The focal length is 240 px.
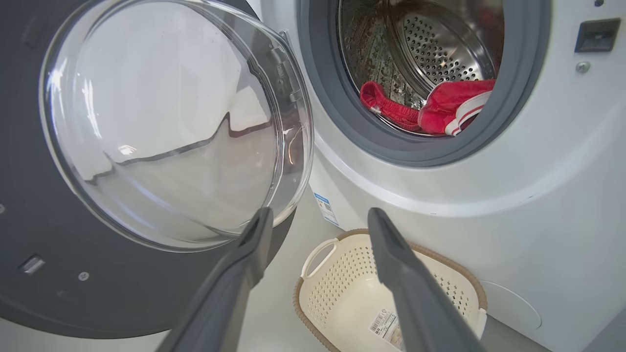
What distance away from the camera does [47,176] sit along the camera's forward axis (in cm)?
16.3

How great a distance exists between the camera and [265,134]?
0.26 meters

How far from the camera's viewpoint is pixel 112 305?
0.622ft

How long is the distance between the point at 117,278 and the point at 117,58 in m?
0.18

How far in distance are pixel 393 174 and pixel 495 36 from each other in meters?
0.36

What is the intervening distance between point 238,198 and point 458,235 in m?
0.31

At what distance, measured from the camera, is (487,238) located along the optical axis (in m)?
0.30

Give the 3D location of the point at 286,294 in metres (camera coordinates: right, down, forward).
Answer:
(-0.057, 0.280, 0.559)

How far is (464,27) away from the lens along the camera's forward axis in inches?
18.80

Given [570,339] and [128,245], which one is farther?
[570,339]

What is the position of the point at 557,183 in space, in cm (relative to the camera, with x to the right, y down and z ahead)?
(22.4, 0.7, 20.9)

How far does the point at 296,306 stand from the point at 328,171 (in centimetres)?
26.4

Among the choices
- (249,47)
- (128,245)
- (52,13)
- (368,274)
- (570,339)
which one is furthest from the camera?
(368,274)

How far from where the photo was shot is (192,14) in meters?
0.21

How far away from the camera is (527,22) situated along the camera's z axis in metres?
0.17

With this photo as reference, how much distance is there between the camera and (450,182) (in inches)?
12.56

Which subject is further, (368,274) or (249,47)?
(368,274)

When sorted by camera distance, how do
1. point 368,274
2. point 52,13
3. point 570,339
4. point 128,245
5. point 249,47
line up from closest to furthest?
1. point 52,13
2. point 128,245
3. point 249,47
4. point 570,339
5. point 368,274

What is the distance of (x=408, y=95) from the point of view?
0.54 metres

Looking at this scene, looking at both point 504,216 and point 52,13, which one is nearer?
point 52,13

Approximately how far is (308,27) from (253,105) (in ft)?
0.63

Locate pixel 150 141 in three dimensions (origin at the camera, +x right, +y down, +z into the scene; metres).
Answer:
(-0.132, -0.028, 0.195)

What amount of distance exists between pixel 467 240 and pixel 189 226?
0.35 meters
